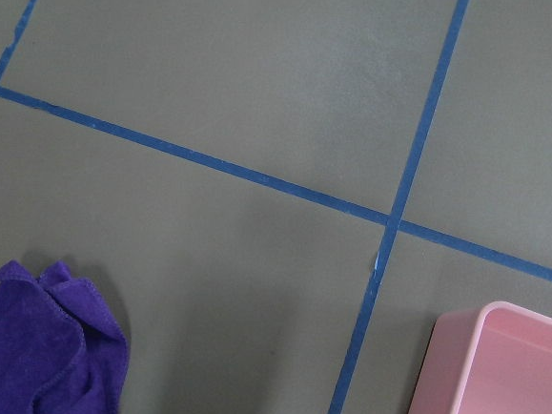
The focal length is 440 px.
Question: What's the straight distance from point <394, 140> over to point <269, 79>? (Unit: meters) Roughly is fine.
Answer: 0.13m

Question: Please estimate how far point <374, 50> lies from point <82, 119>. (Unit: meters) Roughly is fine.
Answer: 0.28m

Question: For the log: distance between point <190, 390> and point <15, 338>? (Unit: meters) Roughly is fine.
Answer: 0.15m

